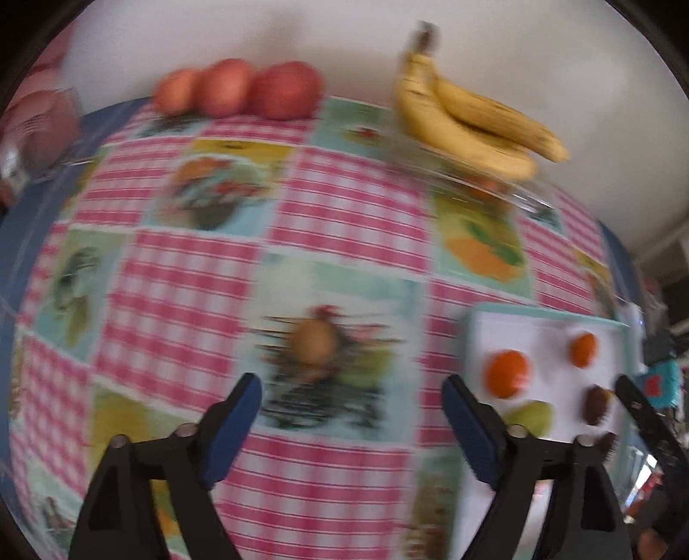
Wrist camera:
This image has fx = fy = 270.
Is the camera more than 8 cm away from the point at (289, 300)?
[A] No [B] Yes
[B] Yes
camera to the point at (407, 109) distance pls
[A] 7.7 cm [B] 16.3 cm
[B] 16.3 cm
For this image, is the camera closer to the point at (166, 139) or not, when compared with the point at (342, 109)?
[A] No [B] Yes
[B] Yes
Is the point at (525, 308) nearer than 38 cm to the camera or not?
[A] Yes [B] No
[A] Yes
